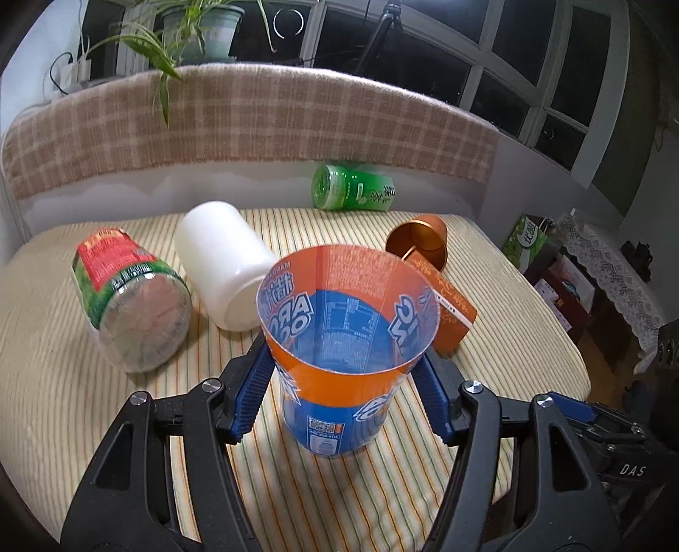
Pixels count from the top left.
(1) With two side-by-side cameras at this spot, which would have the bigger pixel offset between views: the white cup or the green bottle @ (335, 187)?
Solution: The white cup.
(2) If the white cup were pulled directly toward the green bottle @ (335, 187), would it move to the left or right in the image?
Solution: Right.
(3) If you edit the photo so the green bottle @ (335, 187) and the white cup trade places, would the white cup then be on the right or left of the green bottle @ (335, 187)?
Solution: Right.
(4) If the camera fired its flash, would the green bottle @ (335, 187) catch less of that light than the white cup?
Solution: Yes.
